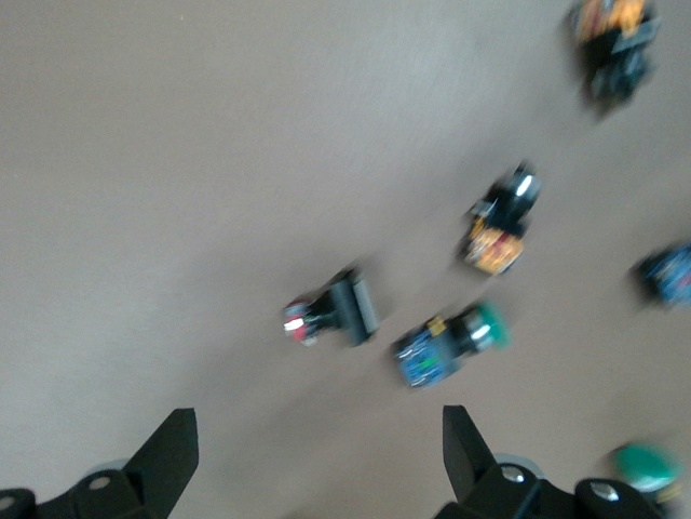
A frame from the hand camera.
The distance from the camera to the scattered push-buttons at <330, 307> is 0.30 metres.
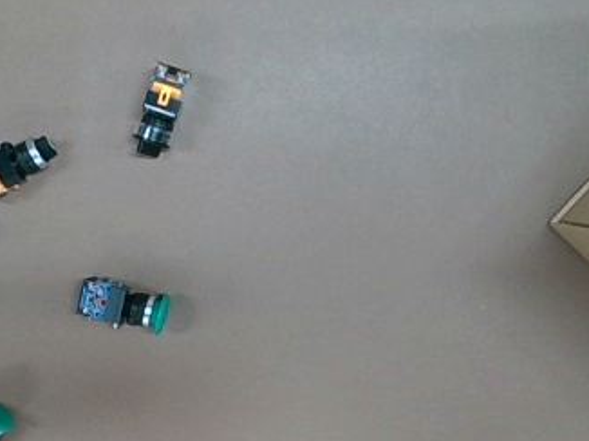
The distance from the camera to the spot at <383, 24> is 0.63 metres.
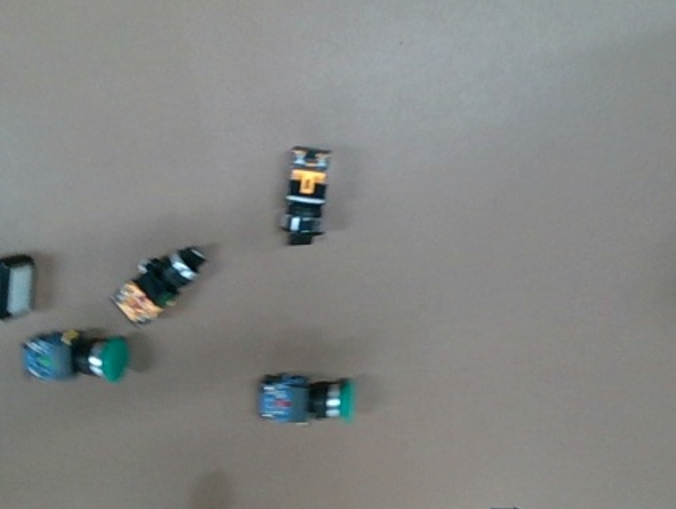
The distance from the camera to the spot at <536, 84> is 0.49 metres.
